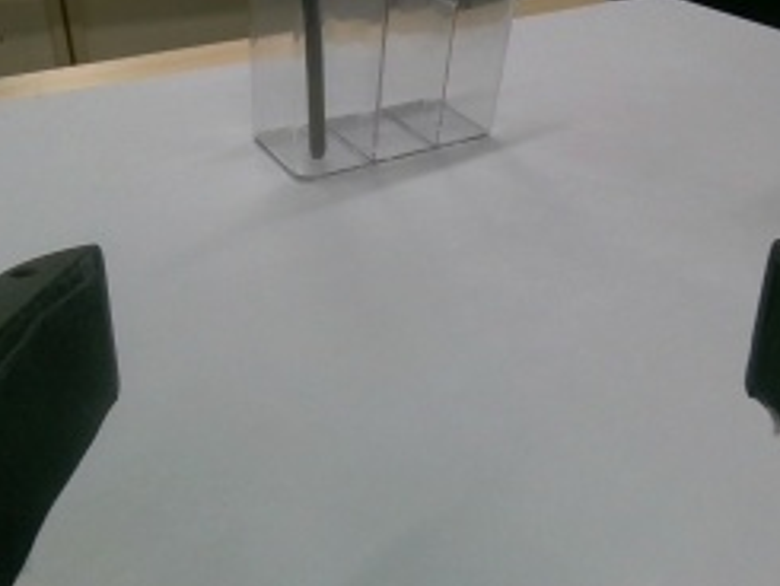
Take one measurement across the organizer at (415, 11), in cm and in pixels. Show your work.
Actual size ≈ 13.1 cm
Edges: (253, 61), (504, 47)
Apparent size = sqrt((504 - 253)^2 + (61 - 47)^2) = 251 px
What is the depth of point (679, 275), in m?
0.294
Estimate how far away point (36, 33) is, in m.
1.365
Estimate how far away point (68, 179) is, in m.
0.327
